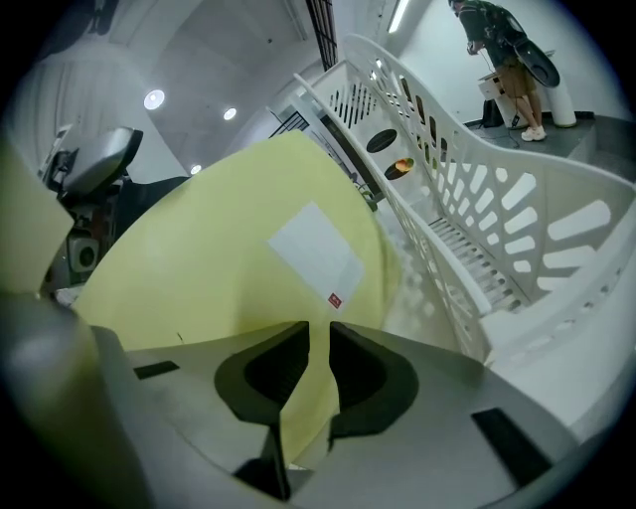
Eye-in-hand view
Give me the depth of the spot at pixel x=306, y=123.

About 191.4 in.

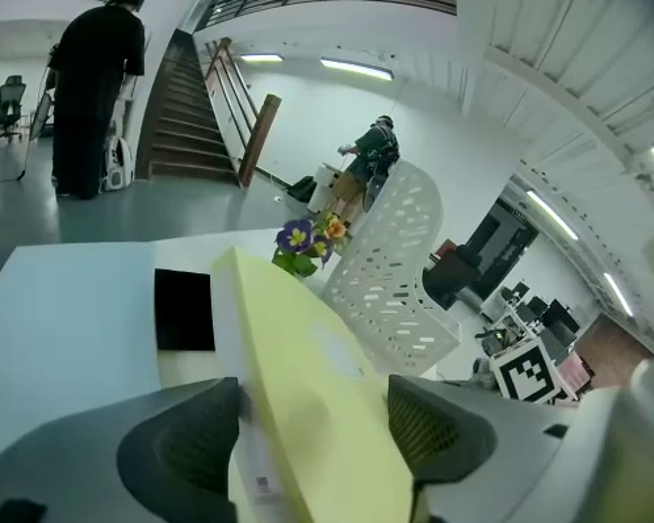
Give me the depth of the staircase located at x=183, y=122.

About 77.3 in.

